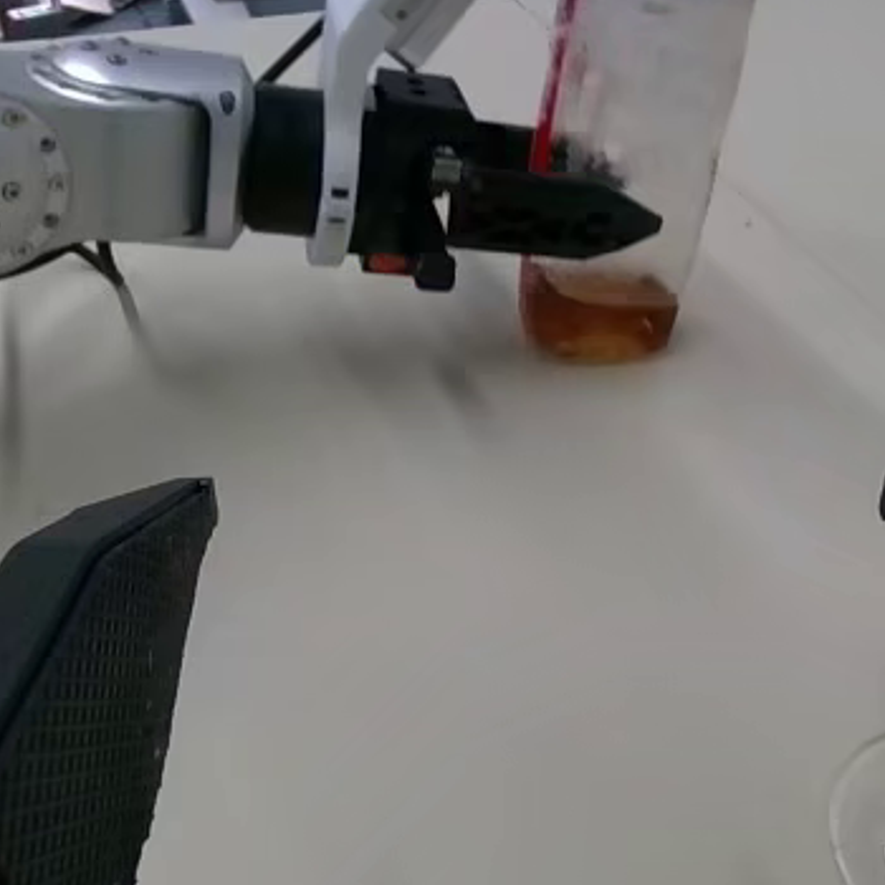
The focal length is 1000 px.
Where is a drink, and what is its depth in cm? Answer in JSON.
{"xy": [580, 314], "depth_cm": 36.5}
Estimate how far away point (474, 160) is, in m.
0.328
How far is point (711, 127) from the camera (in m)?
0.326
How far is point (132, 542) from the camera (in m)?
0.081
